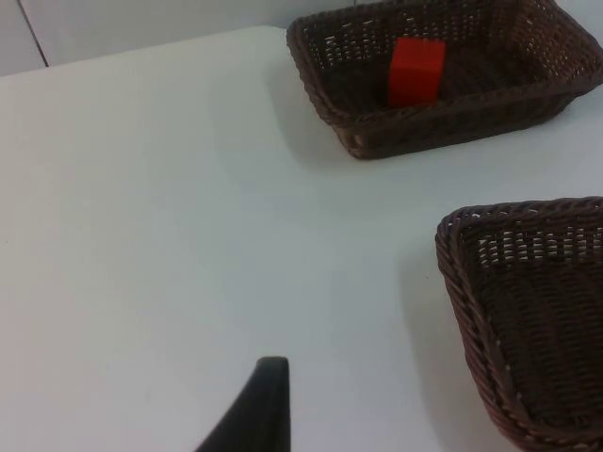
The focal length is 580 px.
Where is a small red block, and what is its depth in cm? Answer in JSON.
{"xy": [417, 61], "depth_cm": 56.5}
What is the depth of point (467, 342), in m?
0.377
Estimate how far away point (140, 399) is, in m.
0.424
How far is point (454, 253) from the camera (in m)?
0.417
